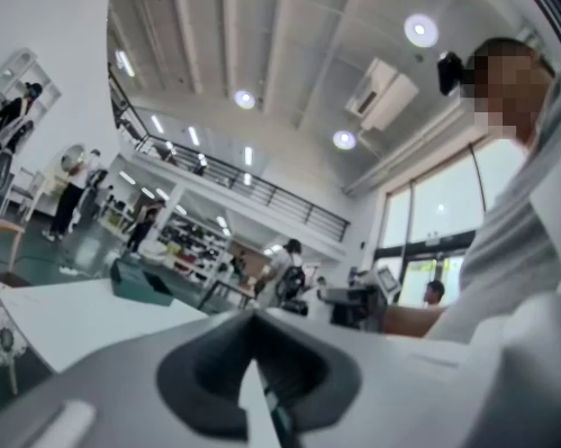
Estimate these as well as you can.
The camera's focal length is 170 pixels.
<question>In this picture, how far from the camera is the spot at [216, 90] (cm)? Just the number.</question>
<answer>510</answer>
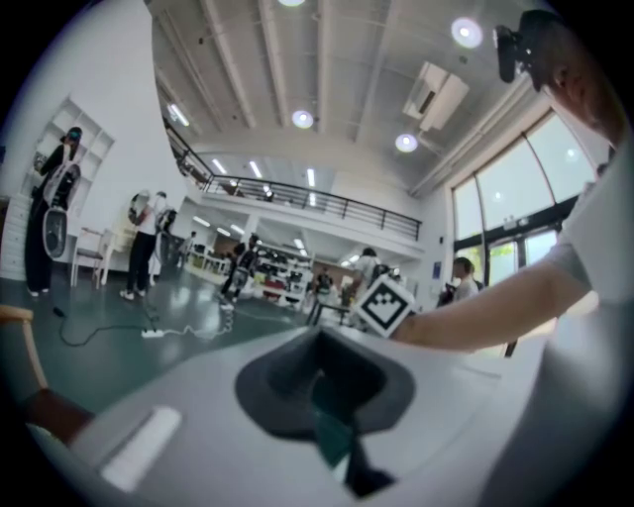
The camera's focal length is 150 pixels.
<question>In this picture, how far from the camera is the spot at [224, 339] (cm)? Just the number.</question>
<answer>141</answer>
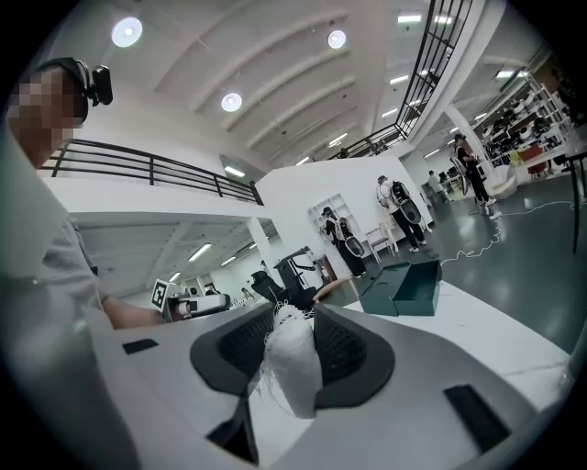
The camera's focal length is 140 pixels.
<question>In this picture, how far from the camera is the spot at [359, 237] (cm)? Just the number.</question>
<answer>301</answer>
